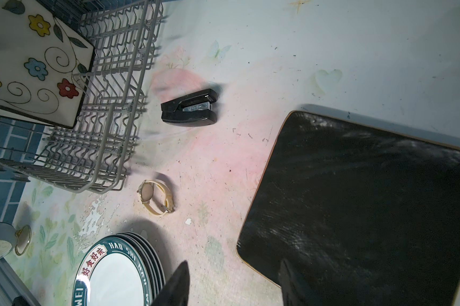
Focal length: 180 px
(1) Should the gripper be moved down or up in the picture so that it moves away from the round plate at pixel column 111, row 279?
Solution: up
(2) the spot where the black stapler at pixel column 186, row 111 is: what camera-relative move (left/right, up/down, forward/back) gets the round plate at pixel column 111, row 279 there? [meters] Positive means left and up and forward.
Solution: -0.130, +0.266, -0.006
